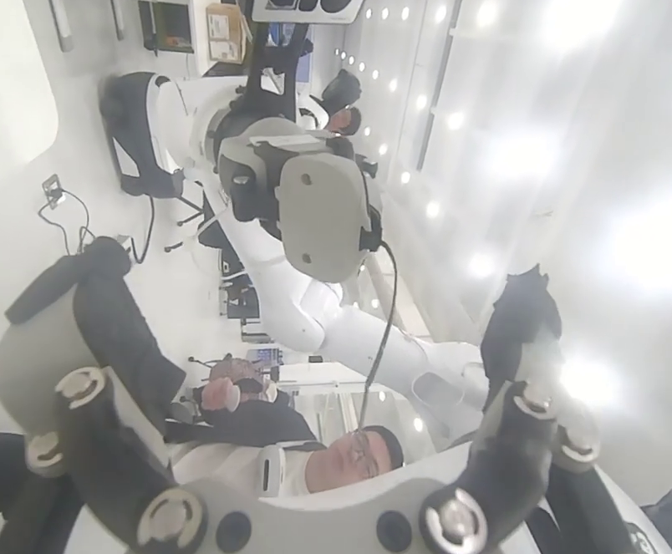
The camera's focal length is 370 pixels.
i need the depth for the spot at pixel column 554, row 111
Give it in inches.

156.7 in

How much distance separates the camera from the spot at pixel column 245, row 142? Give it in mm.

209 mm

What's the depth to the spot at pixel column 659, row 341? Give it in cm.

338.1 cm

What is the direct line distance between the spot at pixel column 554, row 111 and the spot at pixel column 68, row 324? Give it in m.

4.894 m

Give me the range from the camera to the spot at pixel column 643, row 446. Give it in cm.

353.2 cm

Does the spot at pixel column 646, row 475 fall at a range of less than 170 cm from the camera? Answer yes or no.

No

